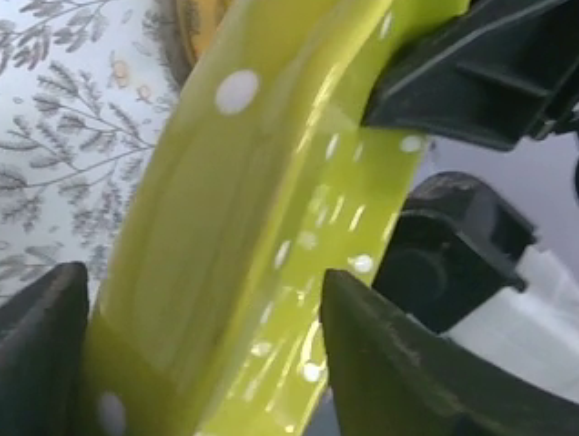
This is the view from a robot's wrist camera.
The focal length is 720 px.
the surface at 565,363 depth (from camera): 0.395 meters
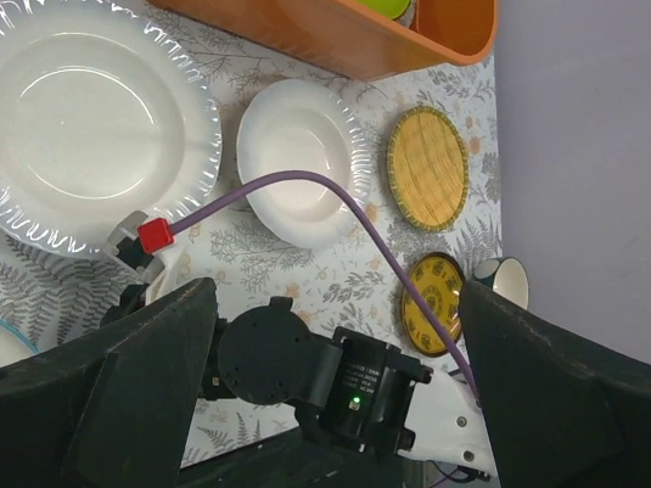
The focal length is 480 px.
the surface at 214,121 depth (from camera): 0.435 meters
